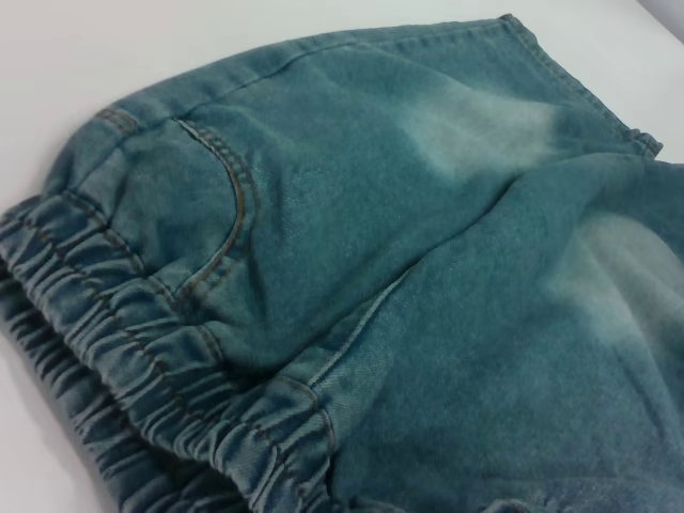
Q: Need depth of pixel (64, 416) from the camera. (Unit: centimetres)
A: about 20.8cm
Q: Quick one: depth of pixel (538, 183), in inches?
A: about 14.2in
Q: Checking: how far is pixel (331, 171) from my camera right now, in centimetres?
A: about 31.7cm
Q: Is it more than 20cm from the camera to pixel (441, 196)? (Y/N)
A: Y
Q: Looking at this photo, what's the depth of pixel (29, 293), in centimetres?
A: about 21.2cm
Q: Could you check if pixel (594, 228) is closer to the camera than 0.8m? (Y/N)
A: Y
